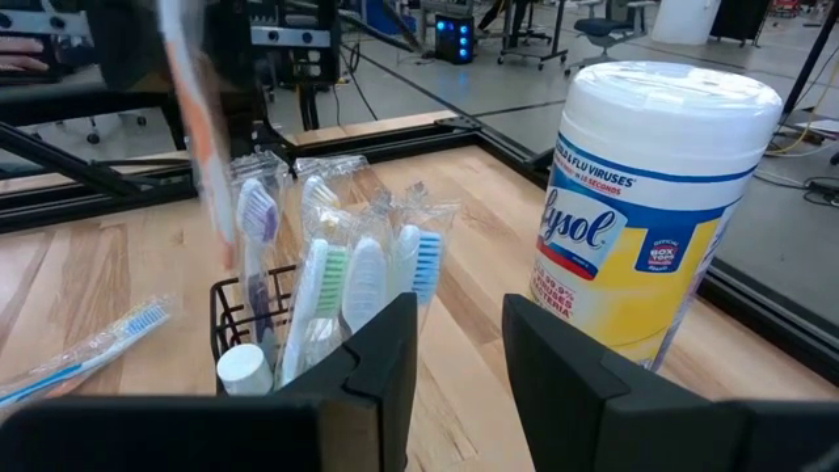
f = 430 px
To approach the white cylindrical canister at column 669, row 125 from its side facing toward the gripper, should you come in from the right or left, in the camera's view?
Left
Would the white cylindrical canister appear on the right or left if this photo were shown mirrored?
Left
